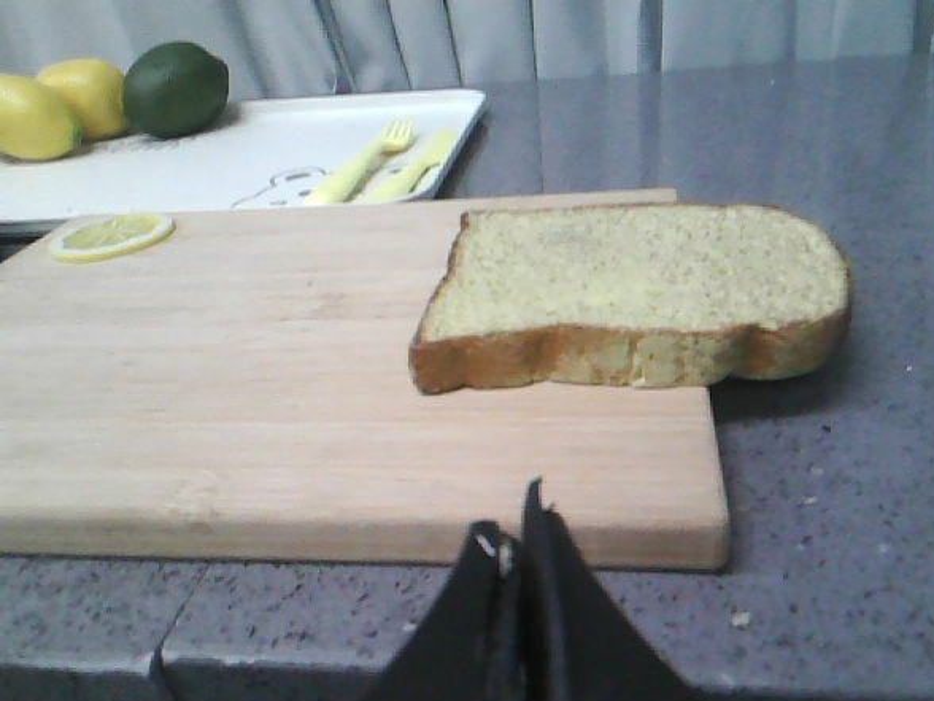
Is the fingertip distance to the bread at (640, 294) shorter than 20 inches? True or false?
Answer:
true
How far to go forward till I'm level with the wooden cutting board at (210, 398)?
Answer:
5.6 inches from the fingertips.
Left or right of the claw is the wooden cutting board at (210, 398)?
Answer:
Left!
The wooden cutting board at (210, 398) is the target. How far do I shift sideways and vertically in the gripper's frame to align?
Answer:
It's 4.0 inches to the left and 1.3 inches down.
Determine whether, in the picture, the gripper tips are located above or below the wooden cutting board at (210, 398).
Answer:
The gripper tips appear below the wooden cutting board at (210, 398) in the picture.
